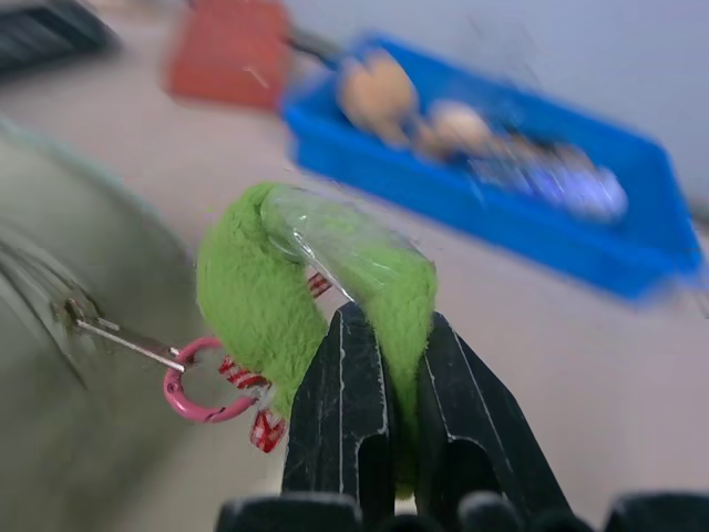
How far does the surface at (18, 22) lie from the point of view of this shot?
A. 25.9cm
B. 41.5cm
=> B
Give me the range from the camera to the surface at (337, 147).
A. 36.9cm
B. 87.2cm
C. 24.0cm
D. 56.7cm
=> A
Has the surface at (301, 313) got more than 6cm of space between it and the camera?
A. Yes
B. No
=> A
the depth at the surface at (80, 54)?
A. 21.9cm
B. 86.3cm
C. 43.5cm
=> C
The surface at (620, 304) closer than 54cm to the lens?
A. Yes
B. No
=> A
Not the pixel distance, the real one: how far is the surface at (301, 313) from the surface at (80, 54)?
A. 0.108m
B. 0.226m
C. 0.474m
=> C
